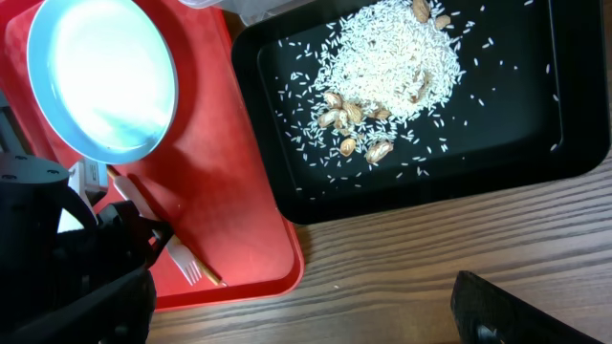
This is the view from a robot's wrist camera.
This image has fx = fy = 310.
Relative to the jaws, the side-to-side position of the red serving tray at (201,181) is 11.9 cm to the left.
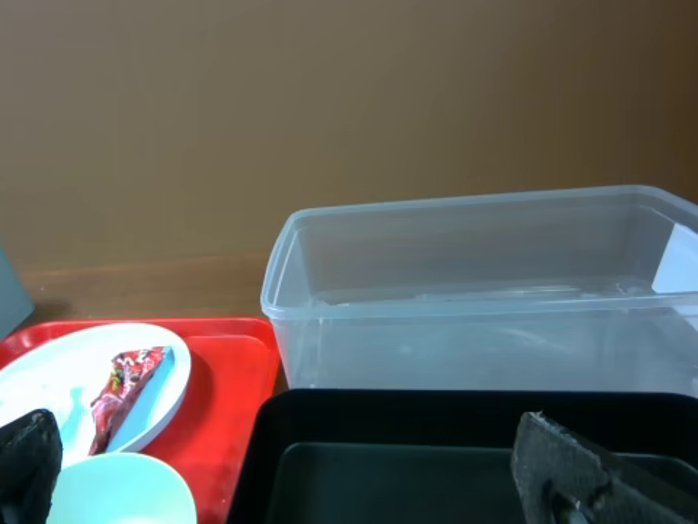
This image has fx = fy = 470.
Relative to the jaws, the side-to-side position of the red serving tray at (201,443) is 6.3 cm to the left.
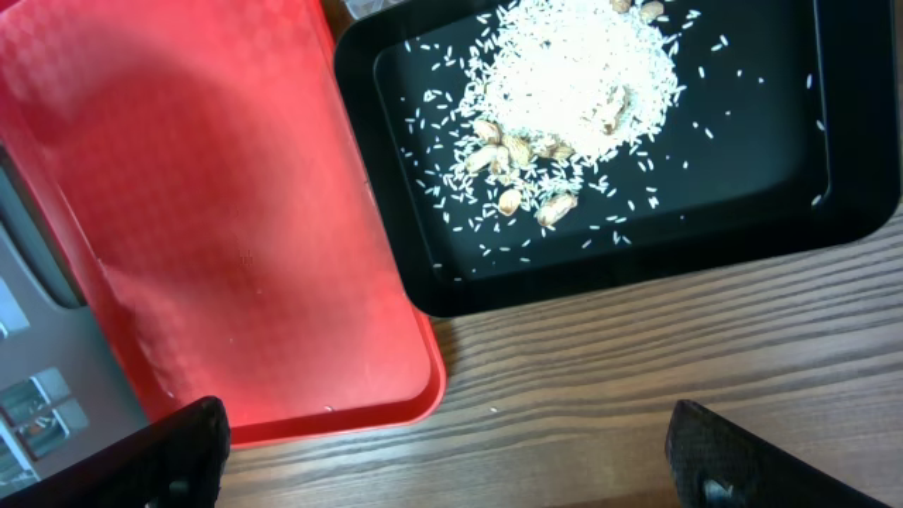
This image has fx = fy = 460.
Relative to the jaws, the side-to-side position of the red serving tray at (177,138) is 20.8 cm to the left.
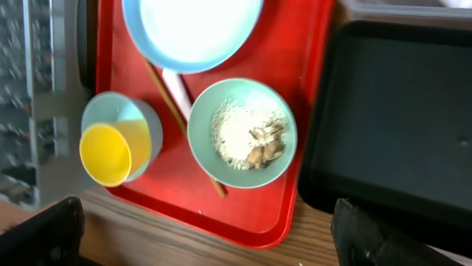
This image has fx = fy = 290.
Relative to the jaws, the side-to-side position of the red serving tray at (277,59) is 7.7 cm to the right.
